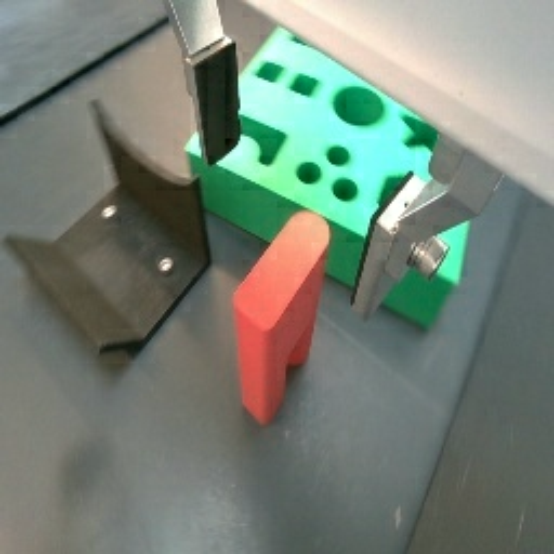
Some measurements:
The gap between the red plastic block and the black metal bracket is 81 mm.
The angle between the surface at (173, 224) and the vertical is 0°.
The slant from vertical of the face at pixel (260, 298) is 89°.
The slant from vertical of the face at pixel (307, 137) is 90°.
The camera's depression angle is 54°.
